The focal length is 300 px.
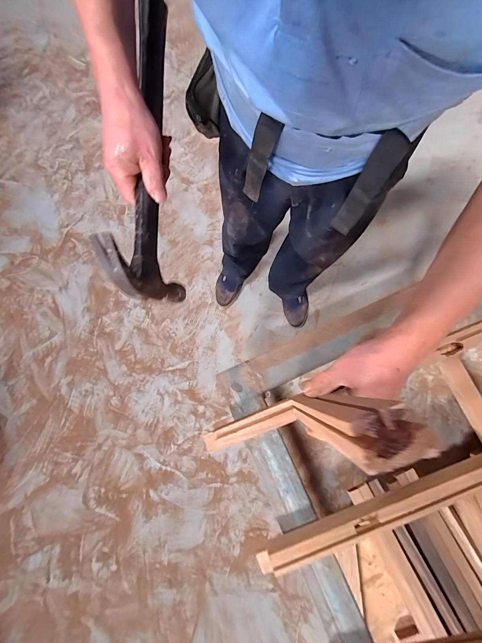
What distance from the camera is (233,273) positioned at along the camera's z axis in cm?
116.8

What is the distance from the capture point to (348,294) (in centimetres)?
122.5

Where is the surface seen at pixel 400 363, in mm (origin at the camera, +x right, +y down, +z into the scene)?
(163, 42, 308)

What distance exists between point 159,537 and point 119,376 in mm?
578

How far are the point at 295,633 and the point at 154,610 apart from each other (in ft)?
1.54

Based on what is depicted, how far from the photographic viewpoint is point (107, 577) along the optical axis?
1056 millimetres

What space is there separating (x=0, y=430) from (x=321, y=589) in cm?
122.4

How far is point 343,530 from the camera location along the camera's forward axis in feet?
1.34

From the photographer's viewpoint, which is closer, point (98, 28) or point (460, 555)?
point (98, 28)

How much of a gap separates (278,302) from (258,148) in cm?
85.7

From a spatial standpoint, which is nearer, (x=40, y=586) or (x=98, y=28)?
(x=98, y=28)

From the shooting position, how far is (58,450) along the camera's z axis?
1.14 meters

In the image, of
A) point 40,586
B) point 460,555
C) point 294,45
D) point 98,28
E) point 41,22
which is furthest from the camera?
point 41,22

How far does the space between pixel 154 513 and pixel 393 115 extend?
127.8 cm

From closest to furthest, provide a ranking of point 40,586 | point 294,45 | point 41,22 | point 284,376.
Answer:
point 294,45
point 284,376
point 40,586
point 41,22

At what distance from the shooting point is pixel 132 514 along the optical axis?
1092mm

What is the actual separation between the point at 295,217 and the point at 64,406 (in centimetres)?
107.9

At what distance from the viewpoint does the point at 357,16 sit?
18.9cm

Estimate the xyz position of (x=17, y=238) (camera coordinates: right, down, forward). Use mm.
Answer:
(-954, -361, 1318)

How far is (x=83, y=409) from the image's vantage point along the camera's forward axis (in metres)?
1.17

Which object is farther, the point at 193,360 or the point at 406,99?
the point at 193,360

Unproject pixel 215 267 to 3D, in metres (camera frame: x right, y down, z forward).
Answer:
(-0.103, -0.228, 1.260)

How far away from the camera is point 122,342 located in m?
1.22
